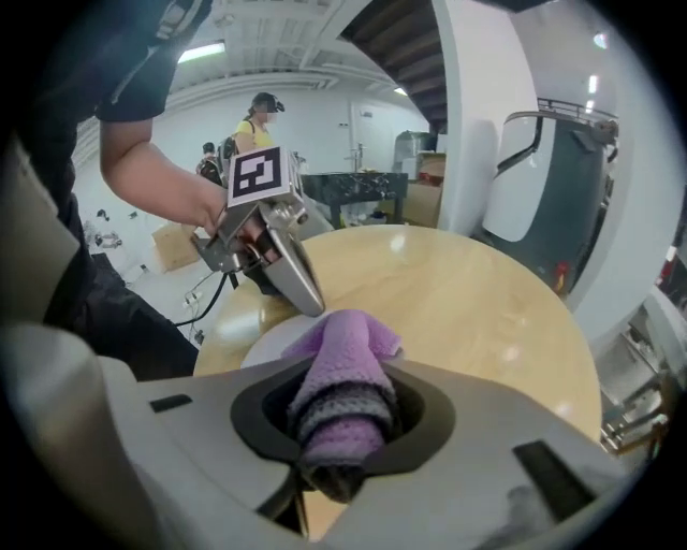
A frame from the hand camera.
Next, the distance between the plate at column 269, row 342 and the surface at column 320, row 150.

345.2 centimeters

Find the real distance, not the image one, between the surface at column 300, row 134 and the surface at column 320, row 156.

54.9 centimeters

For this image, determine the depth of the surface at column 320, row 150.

264.4 centimeters

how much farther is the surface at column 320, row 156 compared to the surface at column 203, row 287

131.3 centimeters

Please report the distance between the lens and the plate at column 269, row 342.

16.4 centimeters

